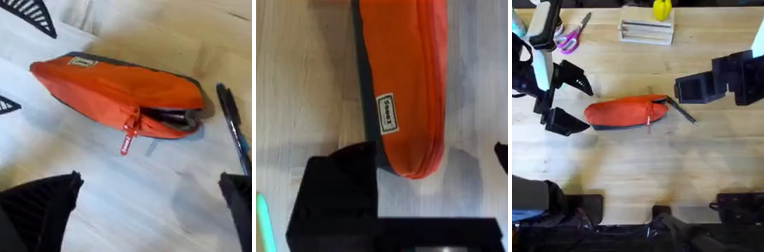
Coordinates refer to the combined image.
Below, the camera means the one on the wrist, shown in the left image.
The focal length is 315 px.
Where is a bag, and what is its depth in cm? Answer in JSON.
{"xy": [118, 90], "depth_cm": 35.1}
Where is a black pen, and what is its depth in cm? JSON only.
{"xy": [234, 129], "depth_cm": 39.2}
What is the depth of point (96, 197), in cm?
46.2
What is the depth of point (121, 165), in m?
0.449
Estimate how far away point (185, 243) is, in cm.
41.6
